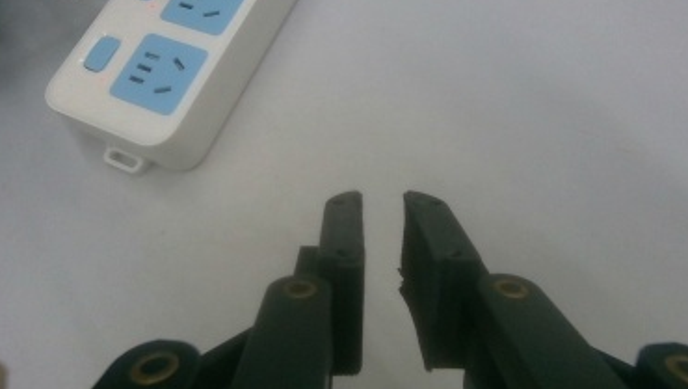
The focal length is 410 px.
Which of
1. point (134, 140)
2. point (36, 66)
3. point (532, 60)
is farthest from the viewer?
point (36, 66)

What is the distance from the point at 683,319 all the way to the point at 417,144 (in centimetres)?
12.0

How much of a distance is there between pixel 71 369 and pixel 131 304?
3.4cm

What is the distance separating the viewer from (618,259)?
15.6 cm

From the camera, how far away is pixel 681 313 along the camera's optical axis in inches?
5.82

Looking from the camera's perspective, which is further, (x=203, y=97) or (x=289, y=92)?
(x=289, y=92)

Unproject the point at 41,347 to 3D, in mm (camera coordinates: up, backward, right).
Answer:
(-65, -170, -128)

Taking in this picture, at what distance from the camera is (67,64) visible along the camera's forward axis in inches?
7.13

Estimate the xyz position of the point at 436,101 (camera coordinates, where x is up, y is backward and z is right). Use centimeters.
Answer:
(4.3, -18.7, 4.2)

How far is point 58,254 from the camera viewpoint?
0.18 meters

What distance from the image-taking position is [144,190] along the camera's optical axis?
188 mm

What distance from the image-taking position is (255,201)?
0.18 metres

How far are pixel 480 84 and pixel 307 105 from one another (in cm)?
8.1

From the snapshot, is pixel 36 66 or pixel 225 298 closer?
pixel 225 298

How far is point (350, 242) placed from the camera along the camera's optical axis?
3.14 inches

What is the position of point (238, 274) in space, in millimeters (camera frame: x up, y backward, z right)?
(-34, -171, -44)

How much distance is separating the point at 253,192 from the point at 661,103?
0.18 m

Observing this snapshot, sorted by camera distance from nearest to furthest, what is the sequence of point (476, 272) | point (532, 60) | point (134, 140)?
1. point (476, 272)
2. point (134, 140)
3. point (532, 60)

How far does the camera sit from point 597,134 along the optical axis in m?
0.17

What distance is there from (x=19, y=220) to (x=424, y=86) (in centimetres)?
20.2

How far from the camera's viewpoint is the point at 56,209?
191 mm

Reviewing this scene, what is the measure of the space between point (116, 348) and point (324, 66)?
15.6 centimetres

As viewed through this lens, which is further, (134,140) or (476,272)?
(134,140)
